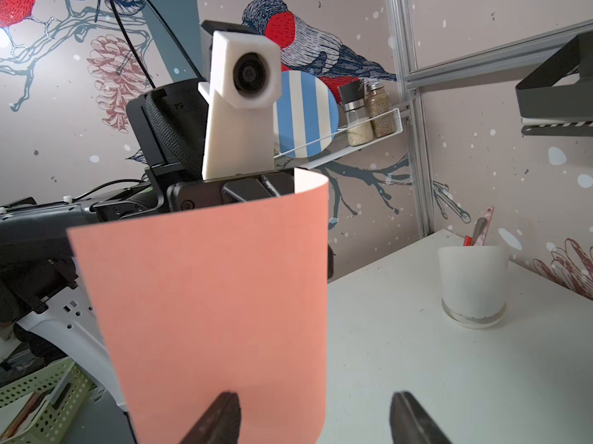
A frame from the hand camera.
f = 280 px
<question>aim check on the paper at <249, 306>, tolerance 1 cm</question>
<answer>nope</answer>
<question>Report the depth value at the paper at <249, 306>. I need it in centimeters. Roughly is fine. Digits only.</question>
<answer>10</answer>
